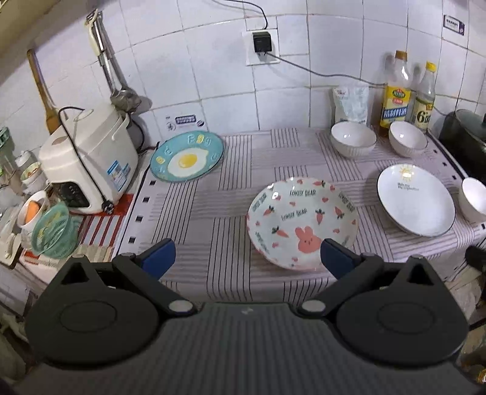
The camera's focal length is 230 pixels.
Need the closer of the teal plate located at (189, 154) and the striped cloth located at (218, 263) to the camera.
The closer one is the striped cloth.

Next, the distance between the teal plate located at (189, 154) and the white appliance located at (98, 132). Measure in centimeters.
Looks like 25.7 cm.

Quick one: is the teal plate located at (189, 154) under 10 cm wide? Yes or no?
No

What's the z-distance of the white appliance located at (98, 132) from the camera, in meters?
About 0.414 m from the camera.

